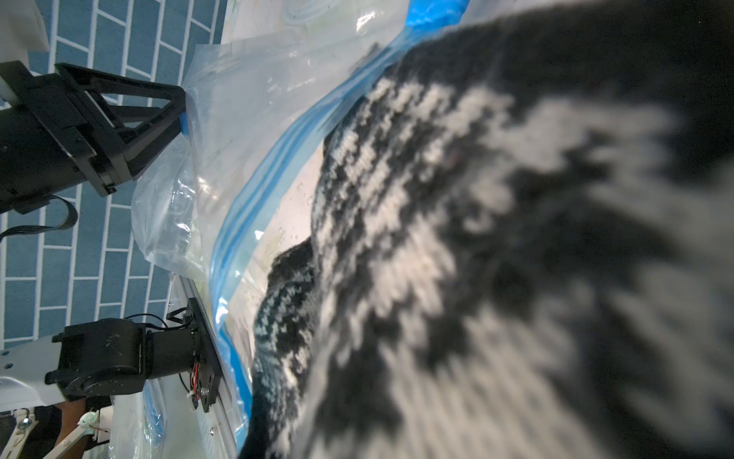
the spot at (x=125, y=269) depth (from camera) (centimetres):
54.4
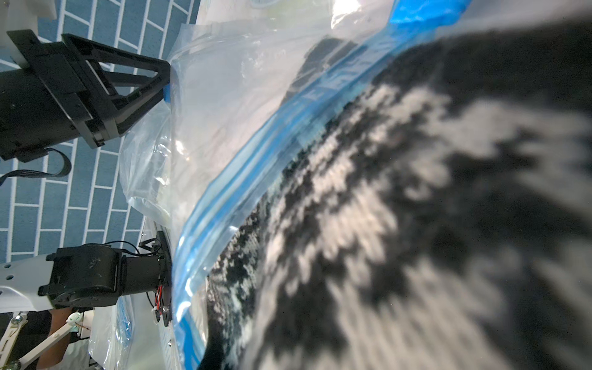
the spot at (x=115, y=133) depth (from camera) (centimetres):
18.8
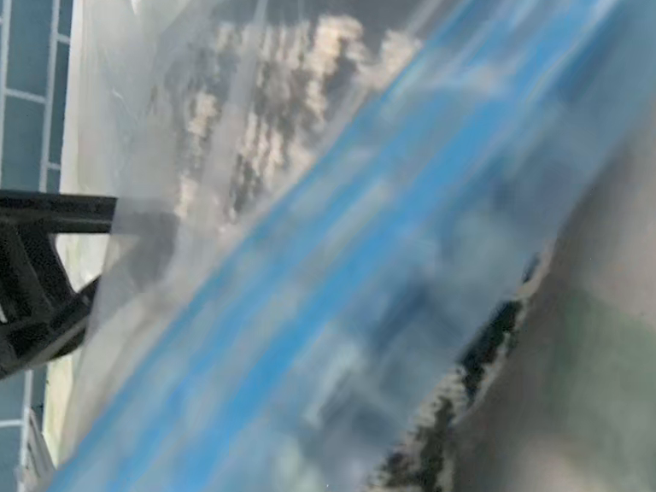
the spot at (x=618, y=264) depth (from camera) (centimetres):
11.1
